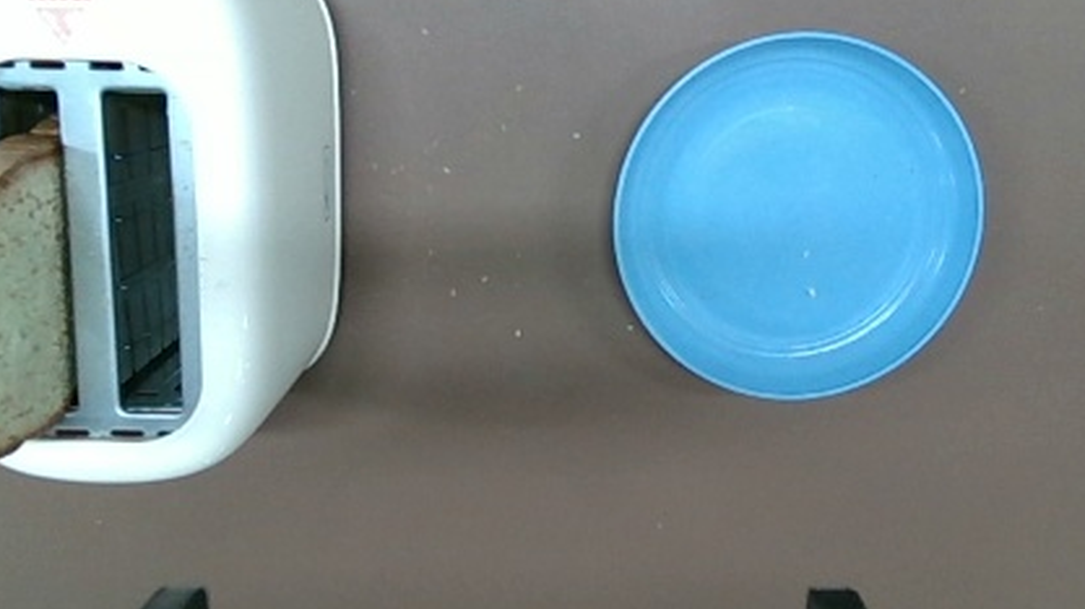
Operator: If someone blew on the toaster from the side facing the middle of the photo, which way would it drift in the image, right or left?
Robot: Left
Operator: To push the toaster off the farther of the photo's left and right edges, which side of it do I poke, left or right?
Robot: Left
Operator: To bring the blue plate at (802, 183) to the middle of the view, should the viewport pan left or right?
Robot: Right
